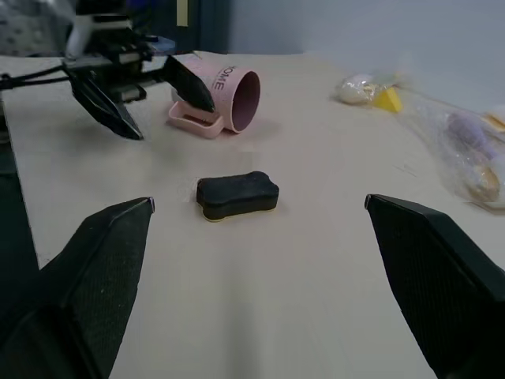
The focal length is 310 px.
(1) In the real world, how wide is the small yellow block at pixel (388, 100)? Tell me briefly.
Solution: Probably around 3.8 cm.
(2) closer one? the pale pink mug / the small yellow block at pixel (388, 100)
Answer in a sentence.
Solution: It looks like the pale pink mug is nearer.
